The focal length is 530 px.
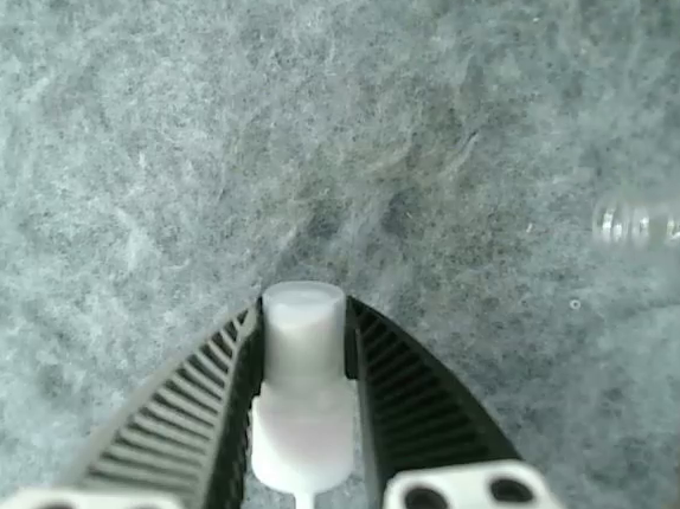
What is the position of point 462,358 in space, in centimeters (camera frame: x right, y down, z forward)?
(3.3, 2.8, 14.5)

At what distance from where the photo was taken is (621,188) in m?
0.140

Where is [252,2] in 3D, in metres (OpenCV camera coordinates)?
(-0.023, -0.066, 0.142)

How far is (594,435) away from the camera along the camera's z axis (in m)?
0.144

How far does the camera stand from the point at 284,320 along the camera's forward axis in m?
0.118

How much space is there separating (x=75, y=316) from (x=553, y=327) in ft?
0.430

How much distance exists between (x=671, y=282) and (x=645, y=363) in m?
0.023

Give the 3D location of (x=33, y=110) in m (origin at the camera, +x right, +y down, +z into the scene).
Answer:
(-0.084, -0.039, 0.147)

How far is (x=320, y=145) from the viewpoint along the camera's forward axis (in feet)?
0.469

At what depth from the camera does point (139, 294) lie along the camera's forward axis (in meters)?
0.147

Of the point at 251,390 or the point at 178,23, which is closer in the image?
the point at 251,390

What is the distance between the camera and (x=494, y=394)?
5.70 inches

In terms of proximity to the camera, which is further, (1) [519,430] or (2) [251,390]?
(1) [519,430]

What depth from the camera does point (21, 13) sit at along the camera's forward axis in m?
0.145

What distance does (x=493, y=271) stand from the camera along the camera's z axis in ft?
0.469

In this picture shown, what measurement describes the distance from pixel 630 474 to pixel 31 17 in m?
0.204

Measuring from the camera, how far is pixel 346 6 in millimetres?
141

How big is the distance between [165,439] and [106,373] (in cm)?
7.2

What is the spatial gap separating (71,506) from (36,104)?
0.116 metres

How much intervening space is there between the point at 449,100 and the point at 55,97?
0.107m
